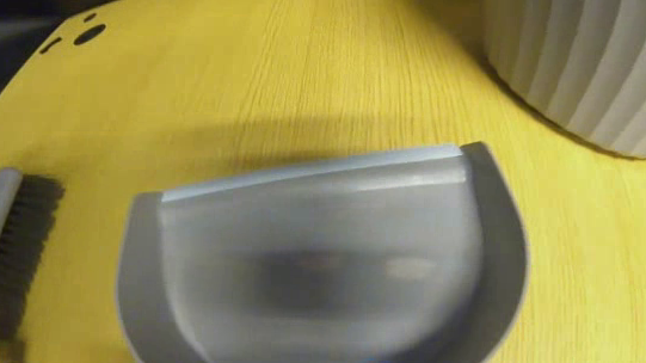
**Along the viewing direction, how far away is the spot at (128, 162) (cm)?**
28.2 centimeters.

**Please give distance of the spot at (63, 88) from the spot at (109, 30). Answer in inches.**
5.6 inches.

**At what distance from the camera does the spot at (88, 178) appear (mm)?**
280 millimeters.

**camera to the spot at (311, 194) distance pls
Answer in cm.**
21.0 centimeters.

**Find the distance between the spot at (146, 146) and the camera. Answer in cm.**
29.0 centimeters.

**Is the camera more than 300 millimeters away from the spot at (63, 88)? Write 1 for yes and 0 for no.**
1

